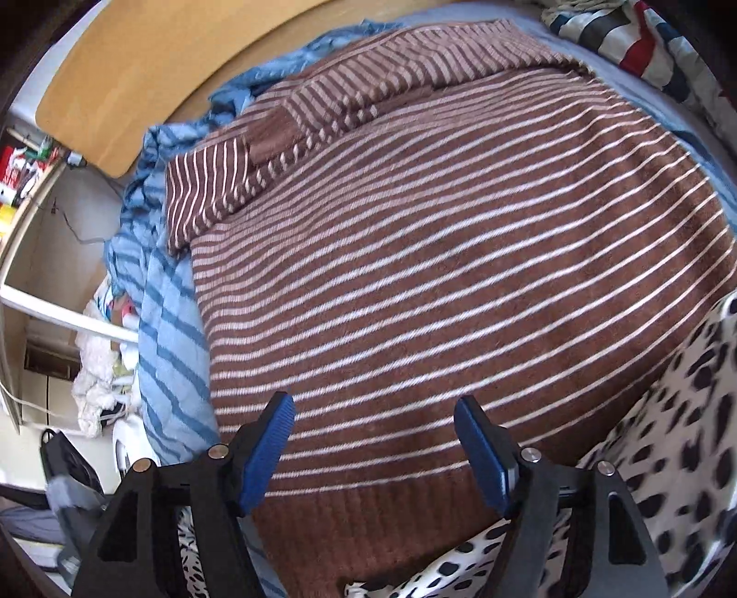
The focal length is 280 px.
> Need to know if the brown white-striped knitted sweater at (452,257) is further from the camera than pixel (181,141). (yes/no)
no
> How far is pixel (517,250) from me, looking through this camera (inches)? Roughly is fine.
roughly 7 in
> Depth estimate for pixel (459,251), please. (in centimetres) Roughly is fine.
roughly 19 cm
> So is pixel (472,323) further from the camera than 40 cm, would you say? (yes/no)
no
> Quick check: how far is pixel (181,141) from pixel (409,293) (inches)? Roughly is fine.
roughly 19 in
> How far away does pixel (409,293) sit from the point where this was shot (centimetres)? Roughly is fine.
roughly 20 cm
